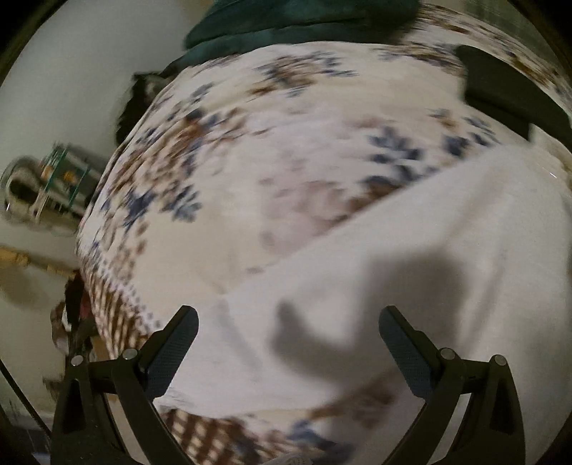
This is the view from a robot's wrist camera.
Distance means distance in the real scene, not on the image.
range point (198, 116) to point (270, 344) ... 41.7 cm.
point-to-point distance point (315, 302)–the floral bedspread seen at (222, 150) ... 25.4 cm.
the floral bedspread seen at (222, 150) depth ... 30.4 cm.
